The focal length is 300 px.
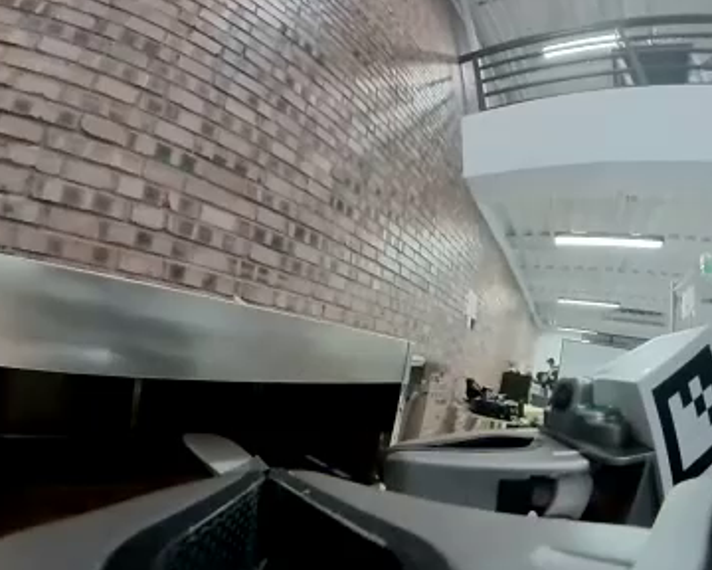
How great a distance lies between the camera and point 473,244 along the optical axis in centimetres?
287.9

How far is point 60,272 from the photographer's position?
0.473 ft

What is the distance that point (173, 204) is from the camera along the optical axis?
67.3 cm

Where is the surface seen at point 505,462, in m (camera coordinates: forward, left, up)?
(0.131, -0.077, -0.080)

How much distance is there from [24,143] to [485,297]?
11.909 feet

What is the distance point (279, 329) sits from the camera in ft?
1.043

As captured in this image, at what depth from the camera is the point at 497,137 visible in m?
2.549

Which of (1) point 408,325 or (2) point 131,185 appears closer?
(2) point 131,185

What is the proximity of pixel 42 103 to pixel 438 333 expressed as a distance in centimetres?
229.8

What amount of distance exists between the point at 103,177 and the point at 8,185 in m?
0.221

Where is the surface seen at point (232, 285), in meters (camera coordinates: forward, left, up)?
(0.819, 0.353, 0.004)

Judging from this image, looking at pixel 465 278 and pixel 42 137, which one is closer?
pixel 42 137

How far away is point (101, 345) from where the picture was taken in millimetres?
167

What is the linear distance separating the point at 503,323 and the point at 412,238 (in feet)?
10.537

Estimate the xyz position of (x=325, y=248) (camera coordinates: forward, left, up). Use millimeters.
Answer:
(1159, 113, 141)

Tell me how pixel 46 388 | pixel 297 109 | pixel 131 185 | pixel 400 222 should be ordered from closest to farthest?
pixel 46 388
pixel 131 185
pixel 297 109
pixel 400 222

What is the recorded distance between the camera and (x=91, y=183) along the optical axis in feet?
1.651

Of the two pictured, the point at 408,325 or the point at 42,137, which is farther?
the point at 408,325

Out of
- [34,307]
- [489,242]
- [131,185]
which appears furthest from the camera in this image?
[489,242]

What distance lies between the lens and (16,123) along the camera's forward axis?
0.351 m

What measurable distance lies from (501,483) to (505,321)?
15.790ft

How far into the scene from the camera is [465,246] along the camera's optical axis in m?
2.657

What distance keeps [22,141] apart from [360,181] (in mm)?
1227
